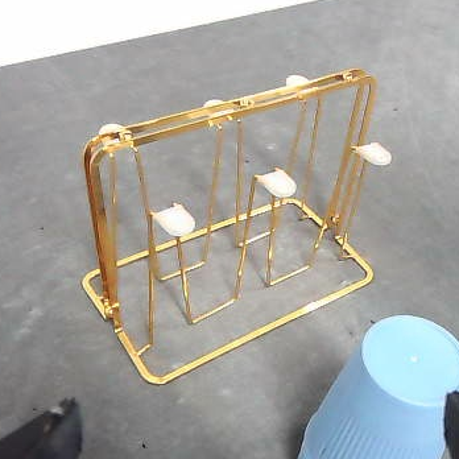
Aligning the TCP with the cup holder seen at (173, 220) requires a shift to the left.
To be level with the cup holder, the gripper must still advance 238mm.
